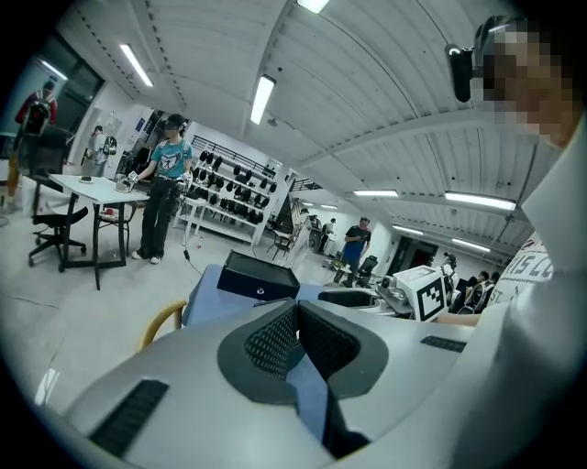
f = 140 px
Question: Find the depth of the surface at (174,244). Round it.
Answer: About 187 centimeters

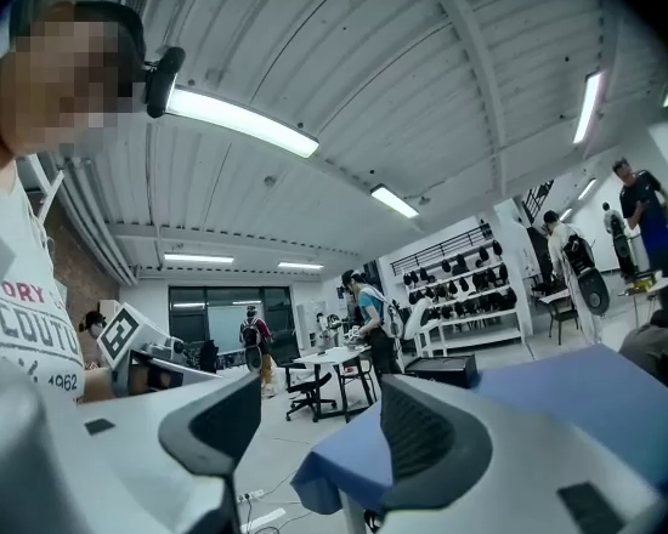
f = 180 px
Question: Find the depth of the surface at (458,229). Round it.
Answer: About 752 centimeters

